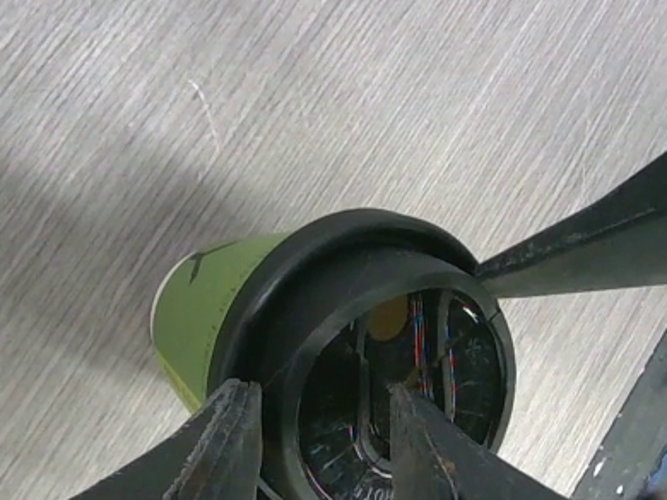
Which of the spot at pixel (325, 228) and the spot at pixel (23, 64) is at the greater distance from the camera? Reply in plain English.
The spot at pixel (23, 64) is further.

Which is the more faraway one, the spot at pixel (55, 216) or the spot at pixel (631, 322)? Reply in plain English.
The spot at pixel (631, 322) is further.

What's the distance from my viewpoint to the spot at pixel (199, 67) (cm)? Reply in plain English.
Roughly 25.4 cm from the viewpoint.

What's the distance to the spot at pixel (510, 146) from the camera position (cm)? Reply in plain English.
Somewhere near 33.1 cm.

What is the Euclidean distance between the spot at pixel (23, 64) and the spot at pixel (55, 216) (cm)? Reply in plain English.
It comes to 5.0 cm.

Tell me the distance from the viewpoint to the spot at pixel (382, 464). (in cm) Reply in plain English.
I'd say 16.0 cm.

